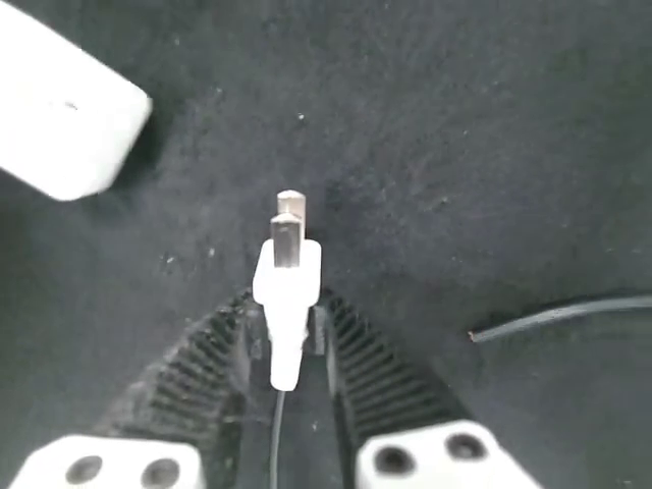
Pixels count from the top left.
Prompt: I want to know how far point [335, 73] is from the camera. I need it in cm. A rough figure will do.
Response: Around 12 cm.

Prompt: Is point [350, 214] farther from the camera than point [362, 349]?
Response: Yes

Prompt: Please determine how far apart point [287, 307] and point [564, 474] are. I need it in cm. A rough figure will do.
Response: Roughly 12 cm in a straight line.

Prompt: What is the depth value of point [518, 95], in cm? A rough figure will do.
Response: It's roughly 13 cm from the lens.

